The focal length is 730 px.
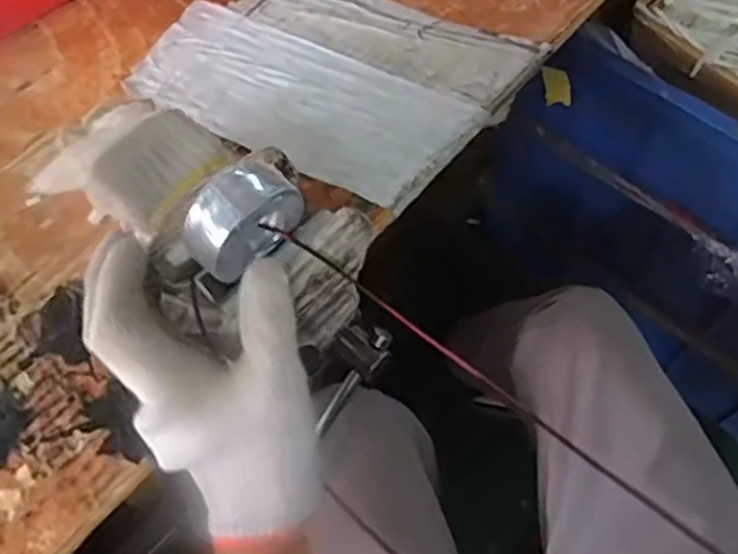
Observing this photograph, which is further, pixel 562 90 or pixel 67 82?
pixel 562 90

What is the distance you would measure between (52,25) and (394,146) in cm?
36.1

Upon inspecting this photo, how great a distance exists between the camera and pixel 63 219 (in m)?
0.600

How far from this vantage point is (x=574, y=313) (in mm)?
701

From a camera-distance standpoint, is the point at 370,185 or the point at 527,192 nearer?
the point at 370,185

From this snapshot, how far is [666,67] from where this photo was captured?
0.750 meters

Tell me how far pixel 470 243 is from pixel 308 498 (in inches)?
41.74

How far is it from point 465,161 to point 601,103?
59.1cm

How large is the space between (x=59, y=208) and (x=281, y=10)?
26.3 centimetres

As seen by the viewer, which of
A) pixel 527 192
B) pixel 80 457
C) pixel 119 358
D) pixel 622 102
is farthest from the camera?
pixel 527 192

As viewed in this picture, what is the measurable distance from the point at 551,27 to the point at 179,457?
1.550 feet

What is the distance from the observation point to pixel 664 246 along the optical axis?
0.889 metres

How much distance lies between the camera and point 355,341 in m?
0.457

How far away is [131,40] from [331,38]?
0.188 meters

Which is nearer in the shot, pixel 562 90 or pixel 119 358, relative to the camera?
pixel 119 358

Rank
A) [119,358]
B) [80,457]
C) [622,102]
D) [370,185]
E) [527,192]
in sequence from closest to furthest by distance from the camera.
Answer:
[119,358], [80,457], [370,185], [622,102], [527,192]

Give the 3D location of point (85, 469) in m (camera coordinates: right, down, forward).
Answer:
(-0.185, 0.123, 0.520)

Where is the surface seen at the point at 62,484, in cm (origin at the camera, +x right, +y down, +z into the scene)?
(-19.8, 13.2, 51.7)

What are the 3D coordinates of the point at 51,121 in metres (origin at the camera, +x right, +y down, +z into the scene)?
(-0.274, -0.137, 0.643)

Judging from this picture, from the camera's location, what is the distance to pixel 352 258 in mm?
428

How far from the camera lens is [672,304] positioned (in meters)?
1.001

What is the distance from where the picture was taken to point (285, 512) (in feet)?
1.262

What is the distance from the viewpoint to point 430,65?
624 mm
